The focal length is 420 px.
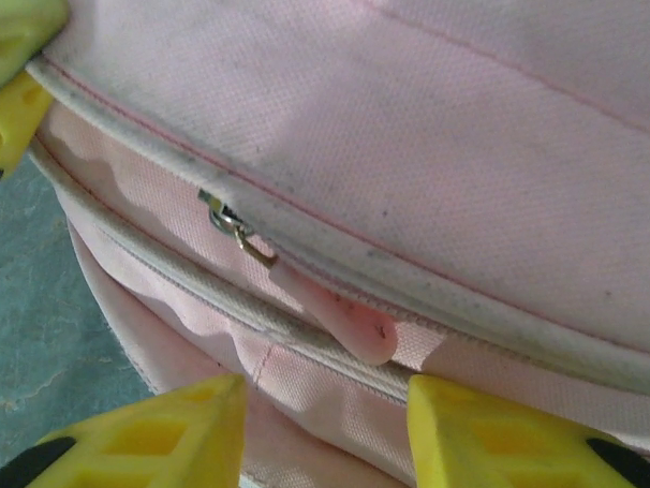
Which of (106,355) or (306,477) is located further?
(106,355)

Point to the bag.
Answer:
[410, 112]

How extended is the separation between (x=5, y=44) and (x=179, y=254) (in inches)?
2.04

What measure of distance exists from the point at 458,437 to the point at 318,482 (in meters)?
0.063

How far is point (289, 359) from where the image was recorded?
0.339ft

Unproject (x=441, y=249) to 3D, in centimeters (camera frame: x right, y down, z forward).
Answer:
(1.9, 0.1, 6.8)

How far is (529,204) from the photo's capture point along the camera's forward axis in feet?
0.215

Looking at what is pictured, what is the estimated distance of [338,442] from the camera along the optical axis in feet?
0.359

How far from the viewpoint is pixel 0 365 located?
35.3cm

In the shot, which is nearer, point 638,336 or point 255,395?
point 638,336

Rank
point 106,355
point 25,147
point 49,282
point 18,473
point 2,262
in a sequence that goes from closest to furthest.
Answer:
point 18,473
point 25,147
point 106,355
point 49,282
point 2,262

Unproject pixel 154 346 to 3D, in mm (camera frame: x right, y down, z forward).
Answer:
(-55, 33, 136)

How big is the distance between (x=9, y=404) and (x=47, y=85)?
35.7 cm

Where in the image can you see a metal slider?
[224, 216]

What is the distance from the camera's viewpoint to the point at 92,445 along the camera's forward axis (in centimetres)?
6.3

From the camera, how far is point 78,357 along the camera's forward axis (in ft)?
0.991

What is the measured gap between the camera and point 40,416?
30.8 centimetres

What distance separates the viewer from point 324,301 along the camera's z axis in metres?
0.081
